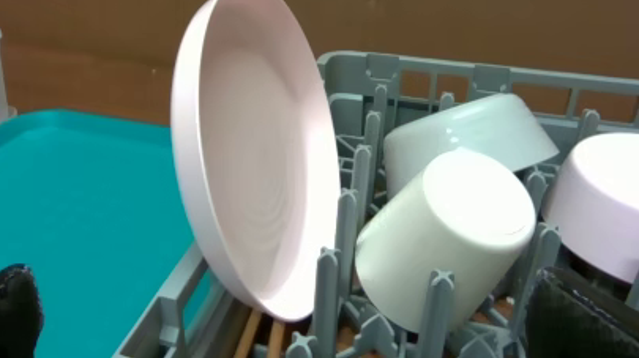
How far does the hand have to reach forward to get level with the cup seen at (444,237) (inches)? Approximately 4.5 inches.
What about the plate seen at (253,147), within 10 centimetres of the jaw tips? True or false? False.
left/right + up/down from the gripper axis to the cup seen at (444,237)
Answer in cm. To center the cup seen at (444,237) on the tool axis, the gripper moves 7.3 centimetres to the right and 7.9 centimetres down.
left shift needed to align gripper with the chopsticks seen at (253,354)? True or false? True.
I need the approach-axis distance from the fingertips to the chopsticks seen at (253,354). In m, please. Roughly 0.125 metres.
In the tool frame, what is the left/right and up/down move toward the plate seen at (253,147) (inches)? It's 0.7 inches to the left and 3.0 inches down.
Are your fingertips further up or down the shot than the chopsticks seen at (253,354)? The fingertips are further up in the shot.
